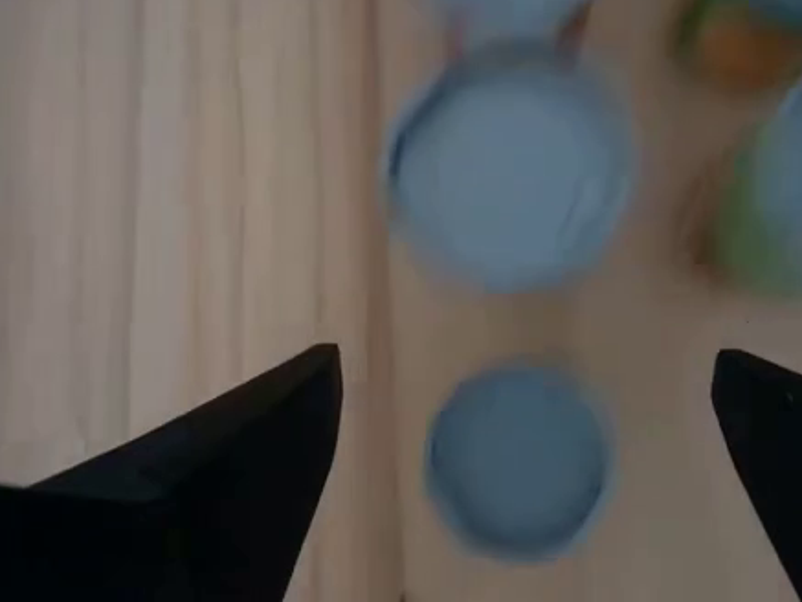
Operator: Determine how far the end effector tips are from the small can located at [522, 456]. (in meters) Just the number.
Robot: 0.095
